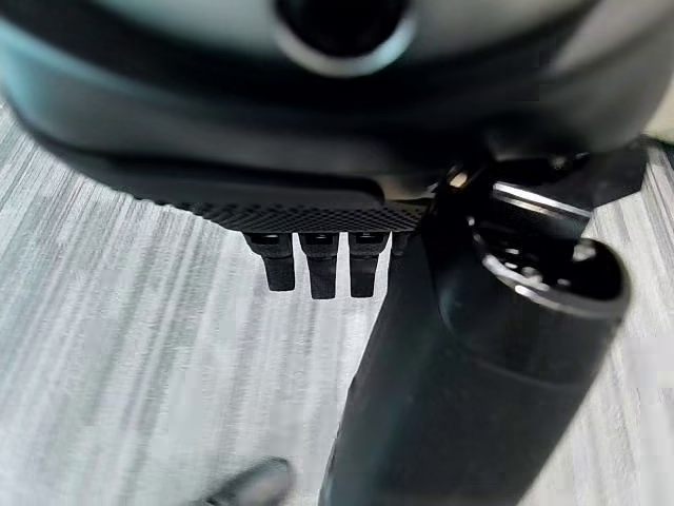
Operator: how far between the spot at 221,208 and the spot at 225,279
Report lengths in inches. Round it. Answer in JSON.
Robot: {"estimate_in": 23}
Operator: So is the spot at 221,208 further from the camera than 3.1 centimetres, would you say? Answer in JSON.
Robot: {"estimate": true}
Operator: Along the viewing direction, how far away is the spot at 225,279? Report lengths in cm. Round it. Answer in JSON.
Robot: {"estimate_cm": 62}
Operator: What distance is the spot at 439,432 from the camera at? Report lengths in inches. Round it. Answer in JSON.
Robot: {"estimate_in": 3}
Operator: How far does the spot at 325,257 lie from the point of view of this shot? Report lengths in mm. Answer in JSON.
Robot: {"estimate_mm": 153}
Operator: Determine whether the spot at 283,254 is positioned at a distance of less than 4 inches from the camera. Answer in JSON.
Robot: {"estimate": false}
